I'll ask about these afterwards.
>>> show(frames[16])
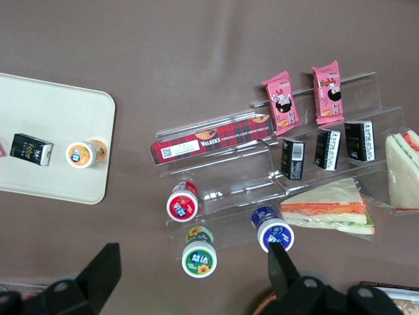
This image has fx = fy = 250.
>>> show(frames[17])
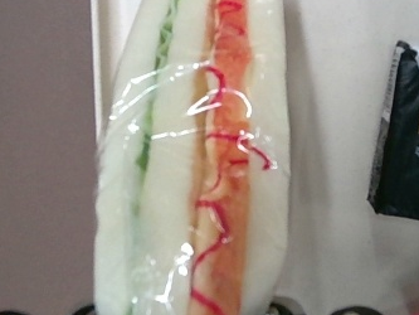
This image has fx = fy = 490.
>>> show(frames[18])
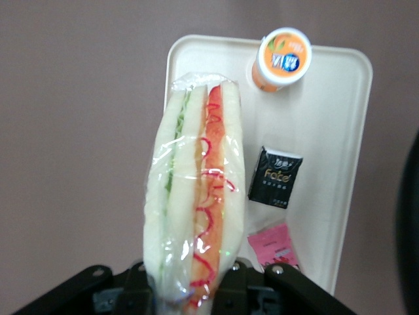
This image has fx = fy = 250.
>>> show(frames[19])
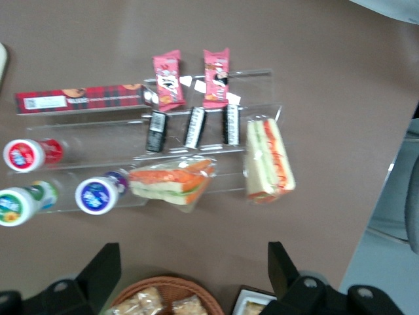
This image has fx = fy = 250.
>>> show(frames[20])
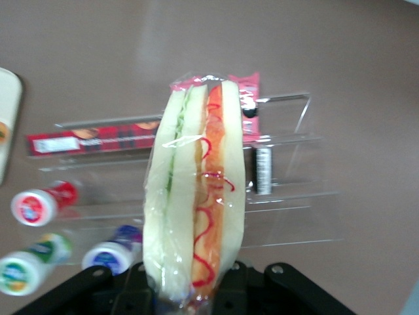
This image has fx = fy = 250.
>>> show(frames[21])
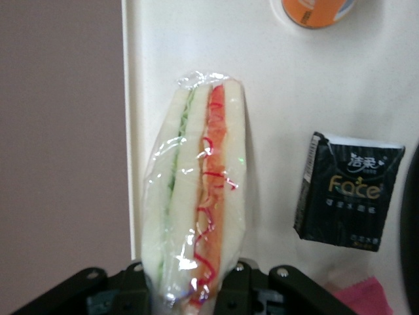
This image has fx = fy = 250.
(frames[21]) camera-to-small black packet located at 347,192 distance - 6 in
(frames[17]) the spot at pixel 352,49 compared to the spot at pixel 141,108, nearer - the spot at pixel 141,108
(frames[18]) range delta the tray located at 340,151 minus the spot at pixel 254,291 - 10 in
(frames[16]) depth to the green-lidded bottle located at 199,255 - 15 in
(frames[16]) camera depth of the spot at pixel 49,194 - 23 in
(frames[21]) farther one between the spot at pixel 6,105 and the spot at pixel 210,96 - the spot at pixel 6,105
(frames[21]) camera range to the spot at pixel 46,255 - 9 in
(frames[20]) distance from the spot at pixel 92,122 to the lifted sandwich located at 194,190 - 19 in
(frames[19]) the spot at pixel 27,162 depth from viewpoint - 16 in
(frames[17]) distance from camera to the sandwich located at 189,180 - 5 in
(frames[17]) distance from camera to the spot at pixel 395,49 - 8 in
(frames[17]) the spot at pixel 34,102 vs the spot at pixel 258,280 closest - the spot at pixel 258,280
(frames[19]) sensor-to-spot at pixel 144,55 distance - 23 in
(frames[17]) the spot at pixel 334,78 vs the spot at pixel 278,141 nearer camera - the spot at pixel 278,141
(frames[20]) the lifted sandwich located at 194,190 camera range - 5 in
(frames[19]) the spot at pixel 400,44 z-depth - 24 in
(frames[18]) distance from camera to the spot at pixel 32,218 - 15 in
